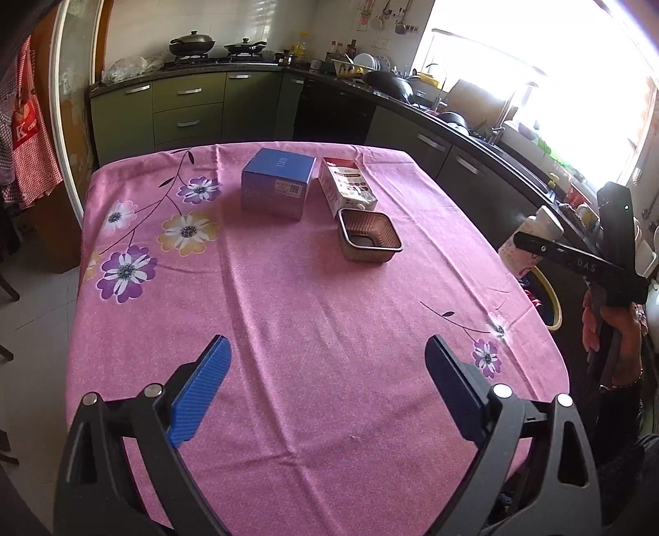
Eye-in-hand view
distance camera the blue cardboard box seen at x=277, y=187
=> 270 millimetres
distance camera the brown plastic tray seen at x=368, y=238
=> 312 millimetres
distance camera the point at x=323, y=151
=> 422 millimetres
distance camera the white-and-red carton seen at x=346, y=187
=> 319 millimetres
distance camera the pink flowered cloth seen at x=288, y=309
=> 220 millimetres
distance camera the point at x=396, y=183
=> 442 millimetres
